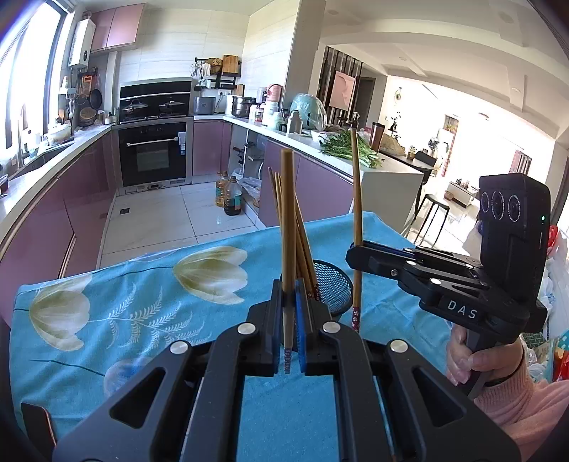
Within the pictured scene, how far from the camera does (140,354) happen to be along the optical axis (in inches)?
7.74

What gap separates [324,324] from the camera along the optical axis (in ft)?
0.26

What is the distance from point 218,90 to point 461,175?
563.8 cm

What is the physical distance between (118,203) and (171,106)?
3.735 feet

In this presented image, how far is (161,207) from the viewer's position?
1.82m

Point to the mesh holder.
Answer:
(336, 288)

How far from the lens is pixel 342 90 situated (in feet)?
10.34

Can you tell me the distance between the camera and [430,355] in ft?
0.83

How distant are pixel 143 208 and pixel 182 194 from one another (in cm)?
45.7

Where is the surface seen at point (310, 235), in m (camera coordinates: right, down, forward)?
(0.052, 0.012, 0.469)

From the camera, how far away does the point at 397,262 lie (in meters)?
0.14

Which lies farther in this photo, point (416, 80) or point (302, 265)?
point (416, 80)

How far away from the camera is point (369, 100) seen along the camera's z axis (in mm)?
3734

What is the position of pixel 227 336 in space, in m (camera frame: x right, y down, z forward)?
(-0.022, 0.040, 0.073)

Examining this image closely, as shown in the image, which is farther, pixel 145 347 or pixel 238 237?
pixel 238 237

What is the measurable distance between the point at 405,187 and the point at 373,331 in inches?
36.98

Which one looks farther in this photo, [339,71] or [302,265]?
[339,71]

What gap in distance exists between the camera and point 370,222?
0.58 m
